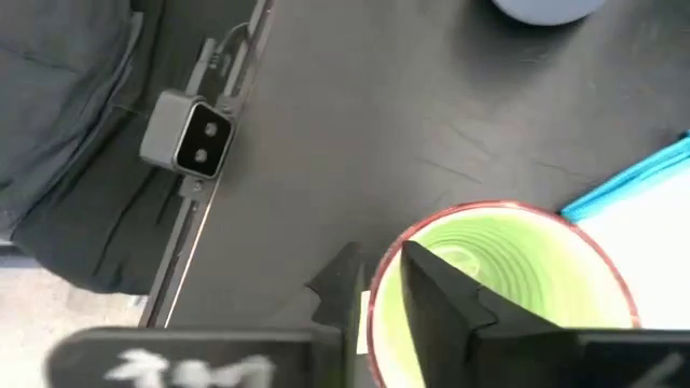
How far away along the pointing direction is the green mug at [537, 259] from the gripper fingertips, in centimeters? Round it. 2 centimeters
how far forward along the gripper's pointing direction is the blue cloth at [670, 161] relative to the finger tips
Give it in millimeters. 85 millimeters
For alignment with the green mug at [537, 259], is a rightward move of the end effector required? yep
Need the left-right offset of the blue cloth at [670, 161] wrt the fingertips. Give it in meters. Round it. right: 0.16 meters
